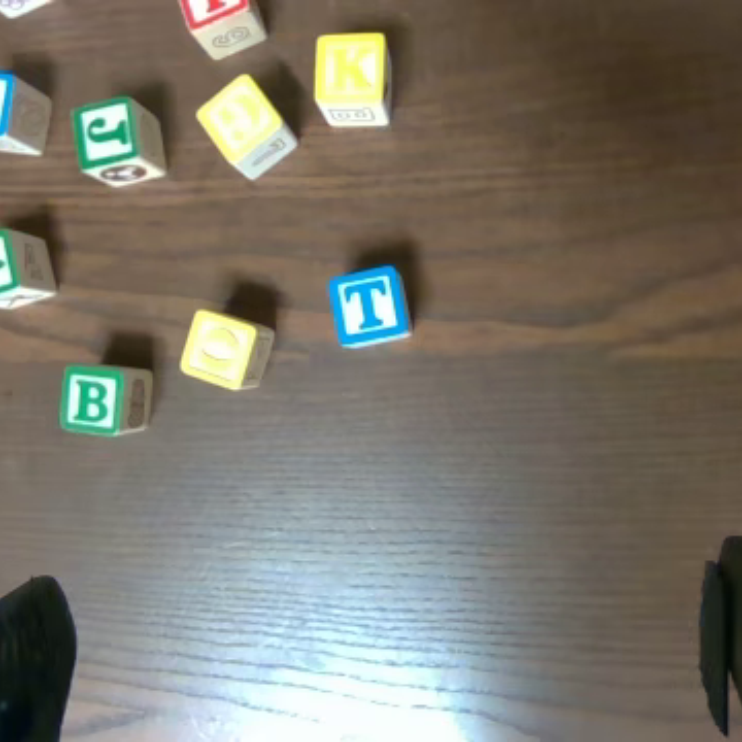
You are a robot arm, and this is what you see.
To centre the yellow block at pixel (240, 120), which direction would be counterproductive to pan, left or right?
a) right
b) left
Answer: a) right
To spot the yellow block at pixel (240, 120) near the beginning of an edge-to-edge sweep of the photo, should the sweep begin at the left or right edge?
a) left
b) right
Answer: a) left
If someone blew on the pale block at pixel (116, 126) from the side facing away from the middle of the photo, which way would it drift in the image, right or left?
a) right
b) left
Answer: a) right
